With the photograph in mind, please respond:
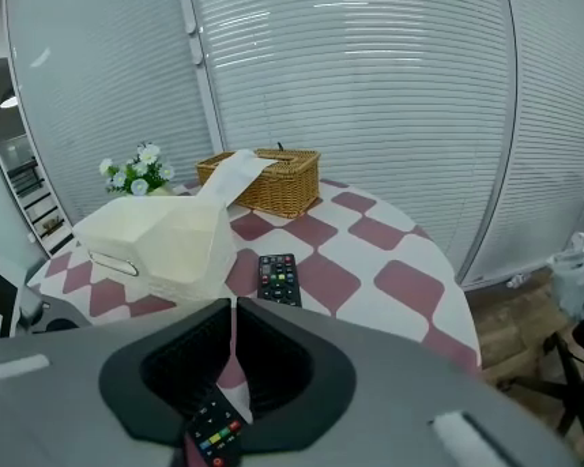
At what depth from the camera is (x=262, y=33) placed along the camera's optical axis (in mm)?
399

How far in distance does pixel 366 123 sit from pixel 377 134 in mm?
49

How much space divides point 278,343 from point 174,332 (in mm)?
40

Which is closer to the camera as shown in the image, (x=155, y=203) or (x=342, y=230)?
(x=155, y=203)

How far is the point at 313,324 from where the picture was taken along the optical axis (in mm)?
86

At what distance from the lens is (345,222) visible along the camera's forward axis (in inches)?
15.07

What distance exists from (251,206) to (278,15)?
20.65 inches

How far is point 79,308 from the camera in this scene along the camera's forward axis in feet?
0.691

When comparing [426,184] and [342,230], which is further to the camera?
[426,184]

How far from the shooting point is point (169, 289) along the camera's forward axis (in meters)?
0.225

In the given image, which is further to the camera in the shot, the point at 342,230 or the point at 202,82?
the point at 202,82

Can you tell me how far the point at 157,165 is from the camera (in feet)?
1.154

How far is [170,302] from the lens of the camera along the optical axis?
24.4 cm

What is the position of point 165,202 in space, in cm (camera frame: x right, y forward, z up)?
(-19.4, 27.4, 4.5)

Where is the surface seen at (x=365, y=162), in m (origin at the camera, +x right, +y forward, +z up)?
(0.240, 0.635, 0.216)

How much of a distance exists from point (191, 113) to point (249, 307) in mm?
658

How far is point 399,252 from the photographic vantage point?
0.311 meters

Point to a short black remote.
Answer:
(217, 439)
